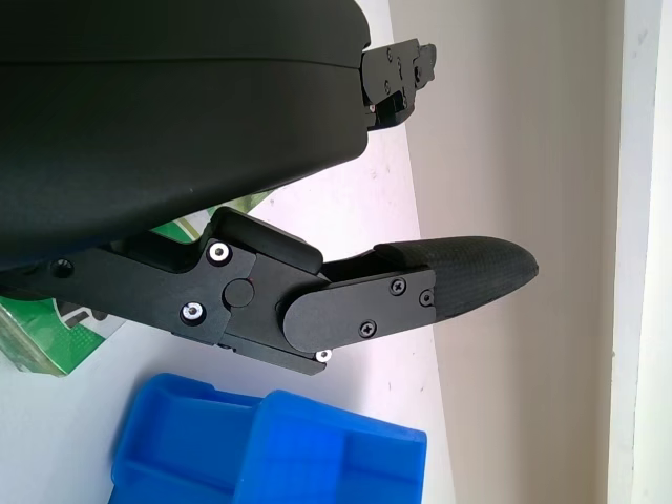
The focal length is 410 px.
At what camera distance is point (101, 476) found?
10.5 cm

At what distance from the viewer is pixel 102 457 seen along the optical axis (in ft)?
0.345

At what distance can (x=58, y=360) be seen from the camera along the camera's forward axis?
0.081m

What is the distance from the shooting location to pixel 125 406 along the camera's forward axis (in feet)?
0.360

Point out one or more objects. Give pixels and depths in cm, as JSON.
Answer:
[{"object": "green box", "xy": [47, 334], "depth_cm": 7.9}]

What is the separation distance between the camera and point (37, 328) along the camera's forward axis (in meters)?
0.078
